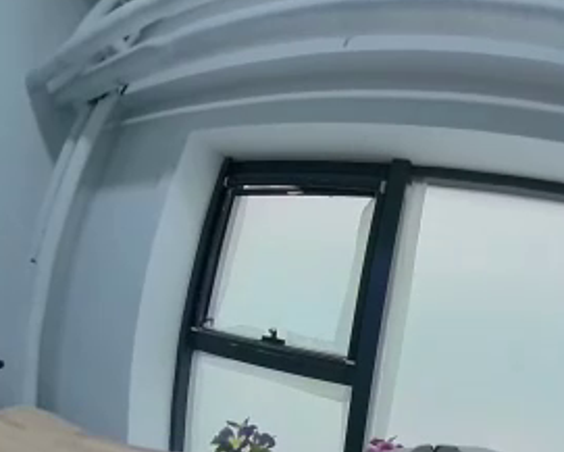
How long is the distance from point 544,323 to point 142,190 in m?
1.865

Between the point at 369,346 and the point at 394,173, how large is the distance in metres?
0.717

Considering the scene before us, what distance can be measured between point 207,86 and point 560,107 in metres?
1.525

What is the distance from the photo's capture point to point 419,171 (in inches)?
49.70

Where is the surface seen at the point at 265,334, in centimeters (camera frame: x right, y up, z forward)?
(-9.3, -47.1, 140.9)

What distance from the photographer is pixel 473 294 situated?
1.016 metres

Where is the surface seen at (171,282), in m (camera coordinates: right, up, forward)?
(-0.510, -0.238, 1.523)

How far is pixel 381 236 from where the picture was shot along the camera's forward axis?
3.939ft

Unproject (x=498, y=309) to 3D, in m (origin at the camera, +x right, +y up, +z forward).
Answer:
(0.786, -0.293, 0.945)

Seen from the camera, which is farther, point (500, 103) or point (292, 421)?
point (292, 421)

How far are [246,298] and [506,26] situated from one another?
4.785ft

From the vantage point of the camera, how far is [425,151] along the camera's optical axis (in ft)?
3.761

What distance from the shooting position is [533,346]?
824 mm

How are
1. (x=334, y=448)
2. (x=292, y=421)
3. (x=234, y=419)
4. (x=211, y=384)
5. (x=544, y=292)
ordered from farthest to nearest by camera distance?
(x=211, y=384)
(x=234, y=419)
(x=292, y=421)
(x=334, y=448)
(x=544, y=292)

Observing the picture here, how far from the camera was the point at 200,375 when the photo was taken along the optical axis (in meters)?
1.527

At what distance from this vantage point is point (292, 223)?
59.77 inches

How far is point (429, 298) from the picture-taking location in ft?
3.618

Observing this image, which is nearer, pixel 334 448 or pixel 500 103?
pixel 500 103

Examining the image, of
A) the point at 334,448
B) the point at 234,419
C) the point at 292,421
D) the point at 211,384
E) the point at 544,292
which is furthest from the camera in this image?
the point at 211,384

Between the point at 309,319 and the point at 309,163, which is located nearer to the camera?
the point at 309,319

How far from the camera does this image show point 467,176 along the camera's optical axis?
3.772 feet

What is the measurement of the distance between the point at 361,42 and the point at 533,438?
1575 mm

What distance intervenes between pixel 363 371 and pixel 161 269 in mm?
974
